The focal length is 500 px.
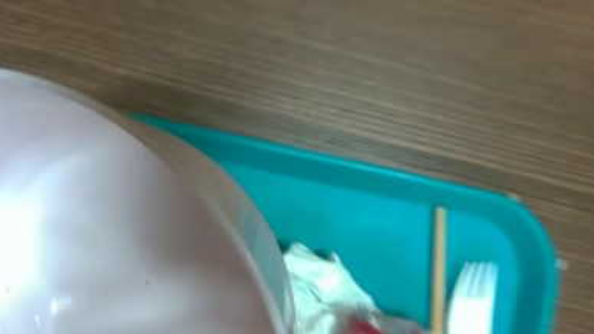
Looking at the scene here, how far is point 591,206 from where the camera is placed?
307 mm

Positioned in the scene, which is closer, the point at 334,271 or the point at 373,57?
the point at 334,271

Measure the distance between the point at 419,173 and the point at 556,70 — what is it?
109 millimetres

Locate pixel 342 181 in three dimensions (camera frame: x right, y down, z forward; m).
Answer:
(0.025, 0.008, 0.278)

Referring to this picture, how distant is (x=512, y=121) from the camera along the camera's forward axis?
30.4 cm

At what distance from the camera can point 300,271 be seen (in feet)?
0.838

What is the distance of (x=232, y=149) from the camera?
0.267m

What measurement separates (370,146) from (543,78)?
11.8cm

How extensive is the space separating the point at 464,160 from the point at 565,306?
11.0 cm

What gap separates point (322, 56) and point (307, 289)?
0.427ft

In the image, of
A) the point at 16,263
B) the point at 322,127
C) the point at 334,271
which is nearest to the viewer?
the point at 16,263

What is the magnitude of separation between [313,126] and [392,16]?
80 mm

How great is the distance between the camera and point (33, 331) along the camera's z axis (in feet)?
0.440

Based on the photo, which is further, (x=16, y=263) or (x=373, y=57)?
(x=373, y=57)

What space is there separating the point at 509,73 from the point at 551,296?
0.436 ft

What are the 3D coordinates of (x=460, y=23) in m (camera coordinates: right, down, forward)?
(0.096, -0.084, 0.304)

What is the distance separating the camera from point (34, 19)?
268 mm

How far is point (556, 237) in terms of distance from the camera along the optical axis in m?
0.302

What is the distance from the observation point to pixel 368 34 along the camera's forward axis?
11.60 inches

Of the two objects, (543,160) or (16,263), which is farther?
(543,160)

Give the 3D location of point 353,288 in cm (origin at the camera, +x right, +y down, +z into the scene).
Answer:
(3.0, 6.6, 26.8)

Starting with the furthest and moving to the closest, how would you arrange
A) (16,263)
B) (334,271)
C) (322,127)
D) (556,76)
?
1. (556,76)
2. (322,127)
3. (334,271)
4. (16,263)

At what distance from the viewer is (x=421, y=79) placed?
0.975ft
